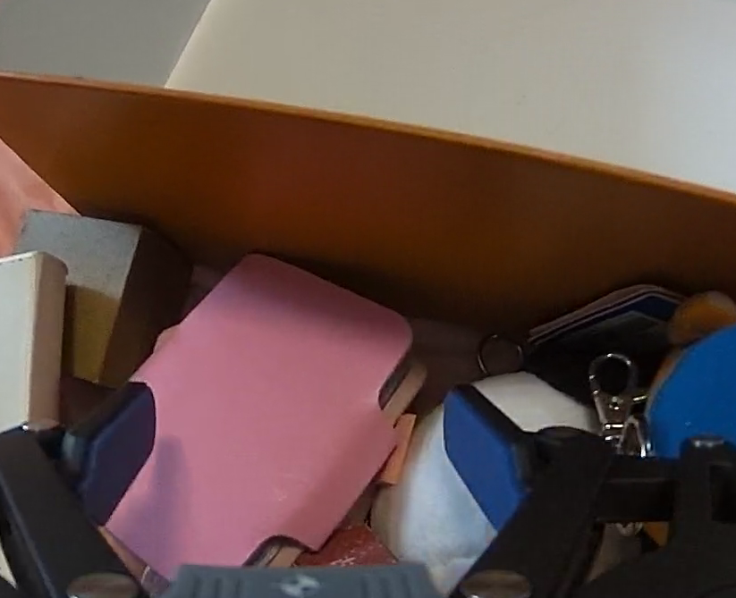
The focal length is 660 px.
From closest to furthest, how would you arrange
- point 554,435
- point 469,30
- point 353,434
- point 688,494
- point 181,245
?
1. point 688,494
2. point 554,435
3. point 353,434
4. point 181,245
5. point 469,30

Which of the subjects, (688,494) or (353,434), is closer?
(688,494)

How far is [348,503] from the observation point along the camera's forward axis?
0.574 ft

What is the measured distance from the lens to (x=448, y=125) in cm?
26.4

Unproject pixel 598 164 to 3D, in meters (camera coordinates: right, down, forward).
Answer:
(0.044, -0.024, 0.119)

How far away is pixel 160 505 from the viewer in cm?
16.9

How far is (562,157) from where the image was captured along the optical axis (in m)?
0.121

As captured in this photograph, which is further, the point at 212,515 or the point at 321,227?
the point at 321,227

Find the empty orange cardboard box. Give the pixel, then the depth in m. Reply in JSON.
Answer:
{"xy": [403, 208], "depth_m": 0.161}

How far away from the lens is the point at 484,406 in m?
0.122

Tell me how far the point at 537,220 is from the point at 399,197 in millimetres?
33

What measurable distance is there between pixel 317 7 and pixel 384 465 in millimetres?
215

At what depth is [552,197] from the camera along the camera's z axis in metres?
0.135

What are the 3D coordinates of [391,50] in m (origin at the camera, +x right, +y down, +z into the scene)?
(0.012, -0.108, 0.281)

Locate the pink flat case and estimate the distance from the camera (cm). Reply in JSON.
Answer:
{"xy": [265, 423], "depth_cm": 18.4}

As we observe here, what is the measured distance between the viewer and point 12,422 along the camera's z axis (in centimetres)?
17.7

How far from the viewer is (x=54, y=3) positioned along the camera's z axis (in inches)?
8.28

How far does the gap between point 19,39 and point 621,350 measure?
0.217m

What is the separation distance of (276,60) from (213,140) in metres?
0.147
